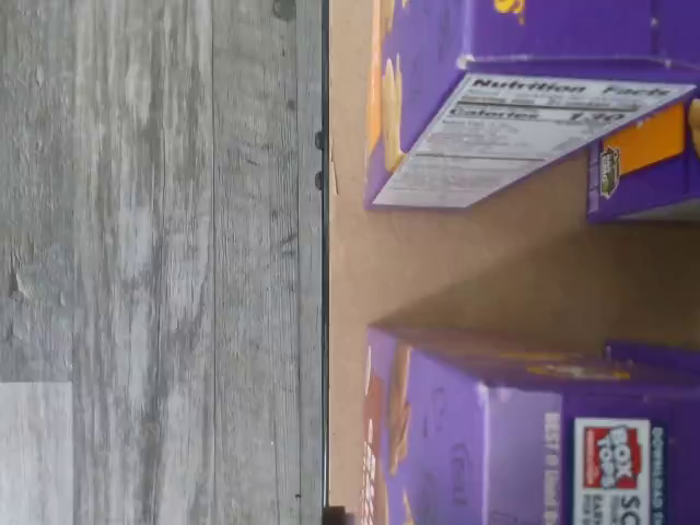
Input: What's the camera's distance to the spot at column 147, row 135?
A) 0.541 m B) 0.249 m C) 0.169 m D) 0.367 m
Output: D) 0.367 m
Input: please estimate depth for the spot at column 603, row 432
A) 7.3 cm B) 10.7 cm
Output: B) 10.7 cm
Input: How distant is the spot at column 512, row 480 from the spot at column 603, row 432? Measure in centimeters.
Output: 1.7 cm.
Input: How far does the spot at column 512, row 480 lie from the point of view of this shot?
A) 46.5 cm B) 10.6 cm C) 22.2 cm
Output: B) 10.6 cm
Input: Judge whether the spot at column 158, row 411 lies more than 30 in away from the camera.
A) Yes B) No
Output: B) No
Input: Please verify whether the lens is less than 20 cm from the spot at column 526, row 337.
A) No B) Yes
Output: A) No
